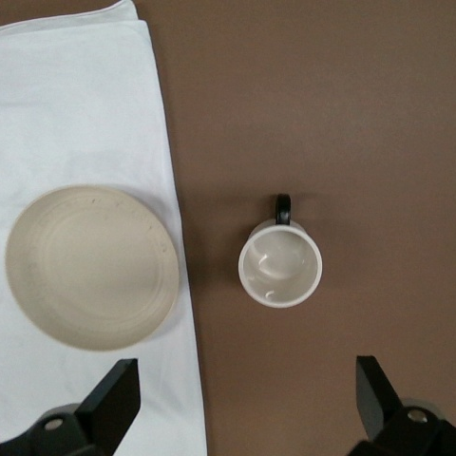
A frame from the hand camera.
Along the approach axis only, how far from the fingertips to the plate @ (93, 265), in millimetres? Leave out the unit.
337
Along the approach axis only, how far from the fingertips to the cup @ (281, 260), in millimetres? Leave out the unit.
337
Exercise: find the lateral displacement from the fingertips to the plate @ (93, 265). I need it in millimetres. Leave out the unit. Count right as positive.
-230
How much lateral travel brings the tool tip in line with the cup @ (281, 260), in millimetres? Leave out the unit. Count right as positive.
+27
